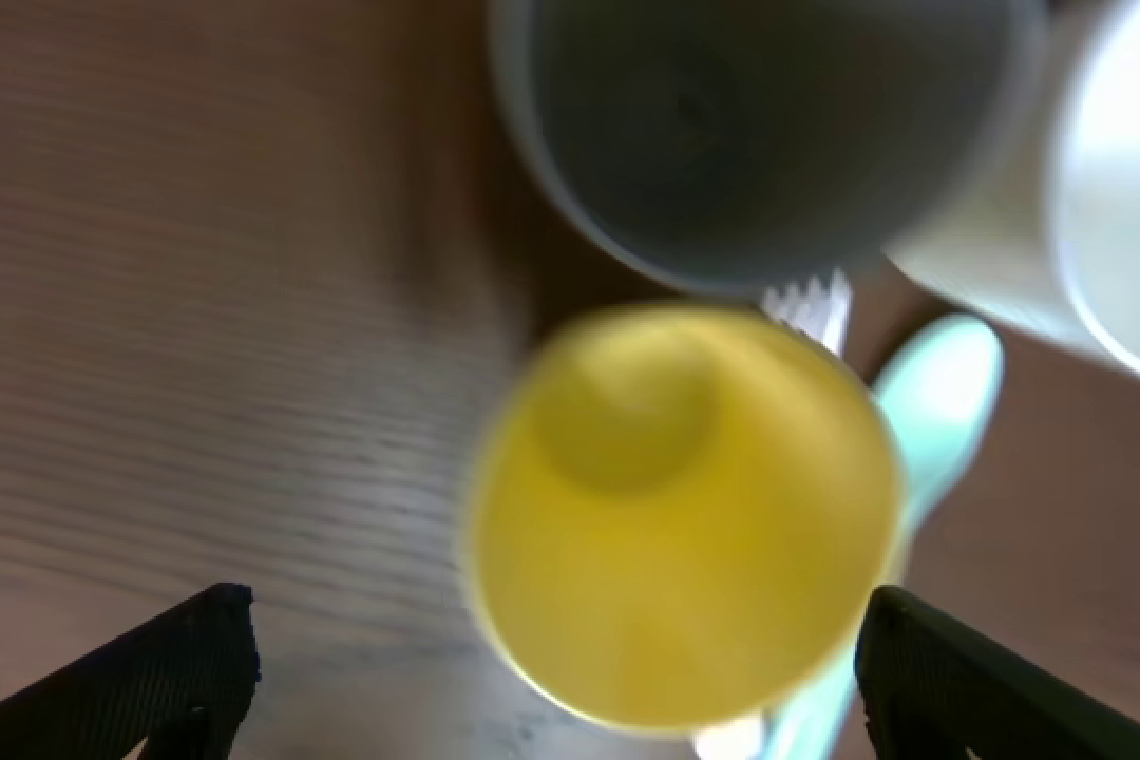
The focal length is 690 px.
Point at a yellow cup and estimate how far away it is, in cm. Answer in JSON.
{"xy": [685, 495], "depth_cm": 18.9}
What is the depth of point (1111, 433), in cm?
20.8
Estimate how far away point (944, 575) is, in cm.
21.6
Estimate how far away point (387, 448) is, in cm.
19.7
